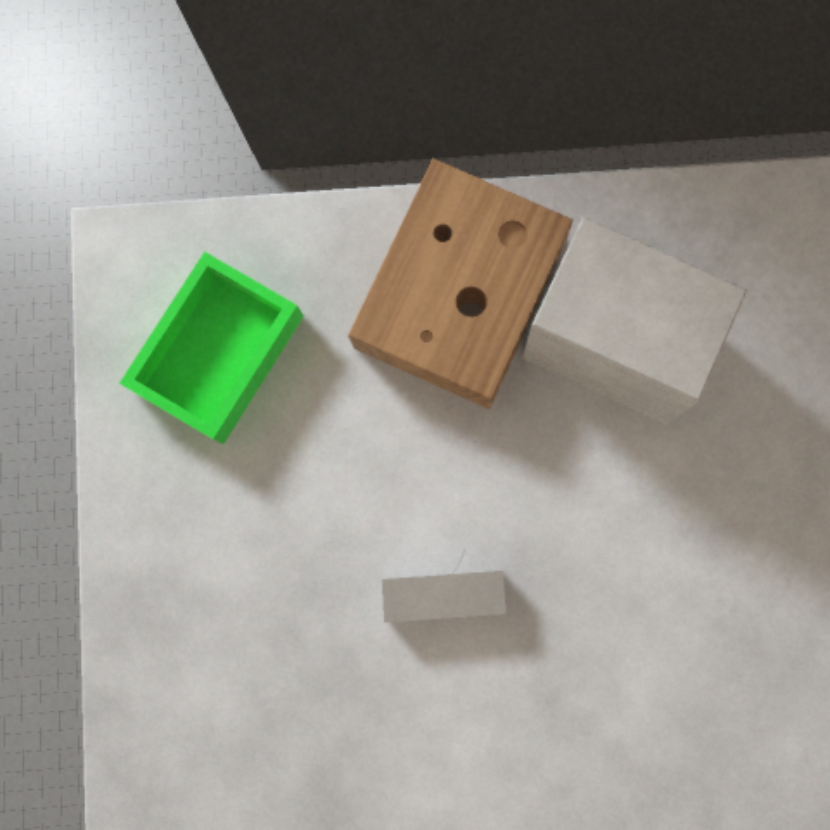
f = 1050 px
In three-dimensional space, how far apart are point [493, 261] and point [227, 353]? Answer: 149 mm.
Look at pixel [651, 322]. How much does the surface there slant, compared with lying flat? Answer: 0°.
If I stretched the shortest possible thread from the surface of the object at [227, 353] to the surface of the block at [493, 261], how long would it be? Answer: 32 mm.
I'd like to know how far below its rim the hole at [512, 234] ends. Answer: 4 mm.
